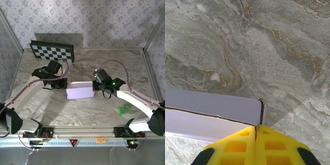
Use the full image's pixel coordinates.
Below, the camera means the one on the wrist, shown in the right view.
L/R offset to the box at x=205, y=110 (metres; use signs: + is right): -0.03
